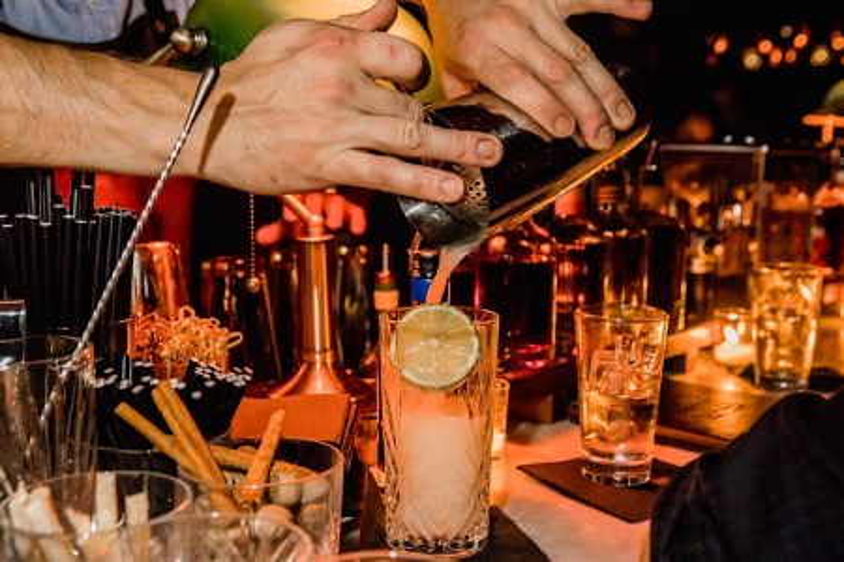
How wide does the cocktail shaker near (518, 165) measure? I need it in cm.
8.2 cm
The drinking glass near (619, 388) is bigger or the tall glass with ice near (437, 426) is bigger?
the tall glass with ice
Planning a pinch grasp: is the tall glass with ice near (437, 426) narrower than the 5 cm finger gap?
nope
